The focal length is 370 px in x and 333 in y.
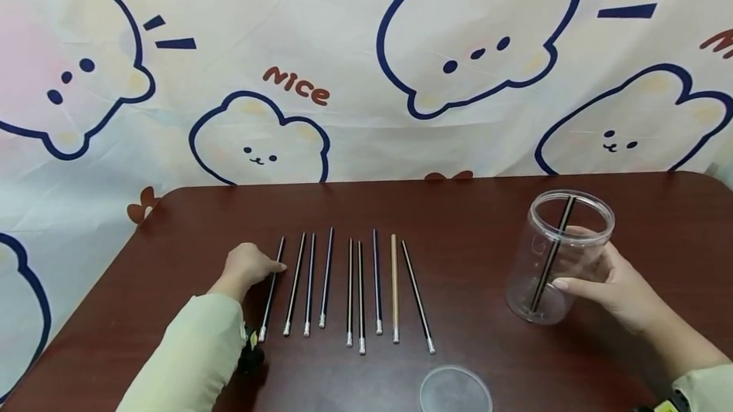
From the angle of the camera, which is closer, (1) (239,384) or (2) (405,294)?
(1) (239,384)

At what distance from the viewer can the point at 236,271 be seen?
442mm

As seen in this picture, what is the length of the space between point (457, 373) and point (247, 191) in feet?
1.680

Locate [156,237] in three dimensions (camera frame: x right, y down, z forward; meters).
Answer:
(-0.361, 0.060, 0.626)

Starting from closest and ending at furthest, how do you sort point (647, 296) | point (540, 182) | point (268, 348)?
point (647, 296) < point (268, 348) < point (540, 182)

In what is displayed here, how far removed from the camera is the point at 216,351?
1.145 feet

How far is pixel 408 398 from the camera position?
1.355 feet

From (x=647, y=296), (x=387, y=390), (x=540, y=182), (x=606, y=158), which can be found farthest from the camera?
(x=540, y=182)

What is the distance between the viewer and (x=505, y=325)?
1.546 ft

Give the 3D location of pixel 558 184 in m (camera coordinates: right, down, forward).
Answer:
(0.355, -0.047, 0.697)

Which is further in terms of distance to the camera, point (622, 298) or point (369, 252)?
point (369, 252)

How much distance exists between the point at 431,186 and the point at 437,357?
1.093ft

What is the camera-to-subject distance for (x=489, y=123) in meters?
0.598

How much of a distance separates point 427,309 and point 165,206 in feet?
1.752

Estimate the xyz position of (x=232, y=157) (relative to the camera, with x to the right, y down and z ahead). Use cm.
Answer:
(-24.9, -10.0, 66.8)

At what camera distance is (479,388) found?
406mm

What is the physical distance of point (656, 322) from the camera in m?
0.357

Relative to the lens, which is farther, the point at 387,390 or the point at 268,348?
the point at 268,348

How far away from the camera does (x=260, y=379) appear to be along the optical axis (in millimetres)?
440

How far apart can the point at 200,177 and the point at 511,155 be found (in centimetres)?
57.8

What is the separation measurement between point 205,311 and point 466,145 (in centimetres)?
47.9

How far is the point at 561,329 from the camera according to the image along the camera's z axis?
1.533 feet

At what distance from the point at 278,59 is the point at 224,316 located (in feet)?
1.265
